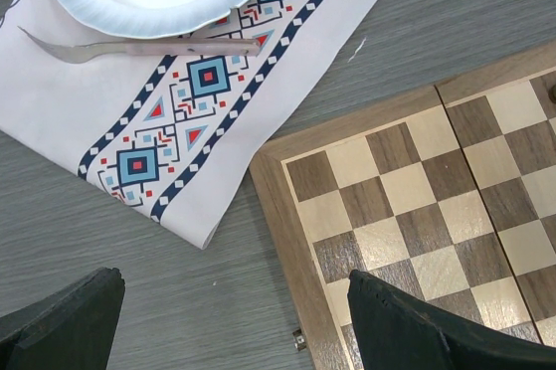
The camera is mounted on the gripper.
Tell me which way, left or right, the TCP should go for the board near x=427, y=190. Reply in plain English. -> The board near x=427, y=190 is positioned to the gripper's right.
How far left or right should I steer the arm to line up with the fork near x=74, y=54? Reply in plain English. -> The left/right gap between the gripper fingers and the fork near x=74, y=54 measures 14.3cm to the left.
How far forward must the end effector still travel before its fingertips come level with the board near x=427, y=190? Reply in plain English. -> The remaining forward travel before the fingers are even with the board near x=427, y=190 is 10.9cm.
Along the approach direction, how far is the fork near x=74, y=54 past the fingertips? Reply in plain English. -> The along-axis distance from the fingertips to the fork near x=74, y=54 works out to 25.4cm.
